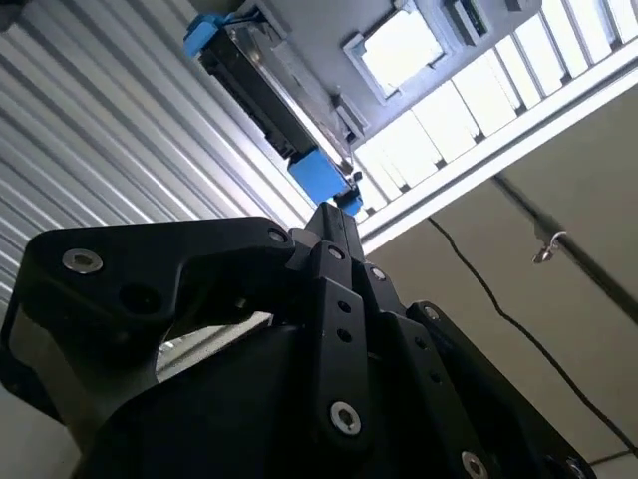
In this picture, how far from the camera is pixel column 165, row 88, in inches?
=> Looks like 13.1 inches.
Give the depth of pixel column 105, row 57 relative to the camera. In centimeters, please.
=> Maybe 32.0 centimeters.
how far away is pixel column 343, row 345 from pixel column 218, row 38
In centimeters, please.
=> About 15.5 centimeters.
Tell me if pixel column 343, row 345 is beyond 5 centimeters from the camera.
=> yes
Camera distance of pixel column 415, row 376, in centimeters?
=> Approximately 7.9 centimeters.
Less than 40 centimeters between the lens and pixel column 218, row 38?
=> yes
